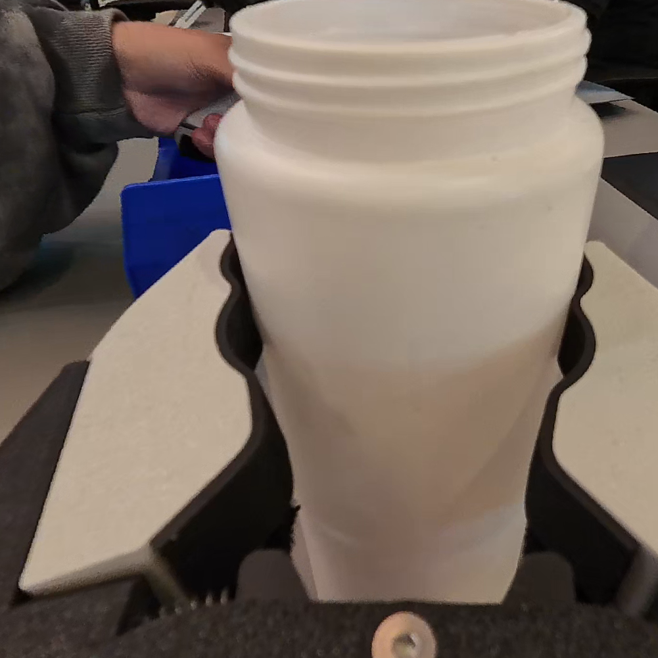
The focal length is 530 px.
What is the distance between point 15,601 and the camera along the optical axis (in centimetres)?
6.5

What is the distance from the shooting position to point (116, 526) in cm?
7.0

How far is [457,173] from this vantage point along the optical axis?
0.070m

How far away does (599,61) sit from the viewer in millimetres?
1055

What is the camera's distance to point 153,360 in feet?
0.306

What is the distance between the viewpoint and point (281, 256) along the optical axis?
0.288ft

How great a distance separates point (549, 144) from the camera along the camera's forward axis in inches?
2.87

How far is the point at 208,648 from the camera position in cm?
5.4
